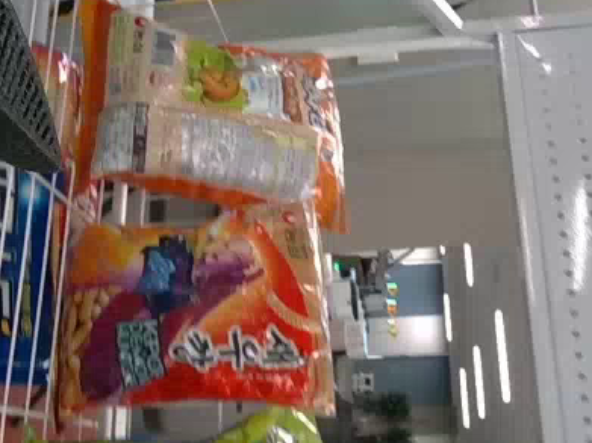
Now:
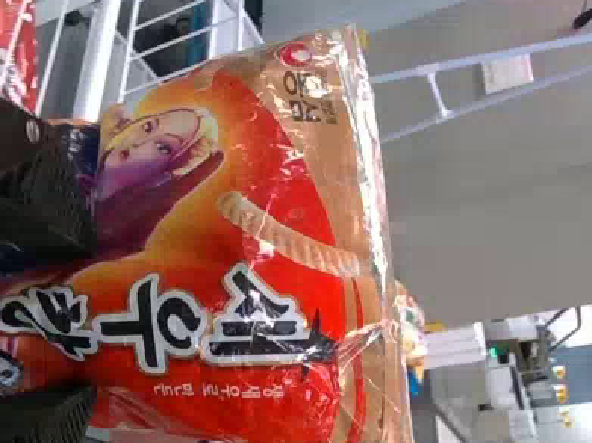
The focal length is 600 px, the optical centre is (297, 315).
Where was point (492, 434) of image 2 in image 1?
hidden
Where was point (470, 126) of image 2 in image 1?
[342, 92]
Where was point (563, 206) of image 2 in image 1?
[408, 172]
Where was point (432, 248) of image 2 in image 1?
hidden
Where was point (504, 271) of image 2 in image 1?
[356, 216]
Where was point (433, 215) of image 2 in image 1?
hidden
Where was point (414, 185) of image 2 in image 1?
hidden
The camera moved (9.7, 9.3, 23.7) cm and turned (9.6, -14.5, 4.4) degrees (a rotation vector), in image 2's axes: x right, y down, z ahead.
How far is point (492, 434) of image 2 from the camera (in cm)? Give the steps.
Match in image 1: hidden, so can't triangulate
Estimated depth ≈ 653.1 cm
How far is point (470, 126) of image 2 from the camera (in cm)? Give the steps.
Match in image 1: (342, 92)
Lens distortion: small
Without the rotation = (342, 92) rotated by (-9.6, 14.5, -4.4) degrees = (481, 185)
Disparity in y = 185 - 126 = 59 px
Pixels from centre = 185 - 315 = -130 px
Depth = (focal length · move down - pixels from centre · move ahead) / disparity = (600 · 9.3 - (-130) · 23.7) / 59 = (5580 - (-3081)) / 59 = 8661 / 59 = 146.8 cm
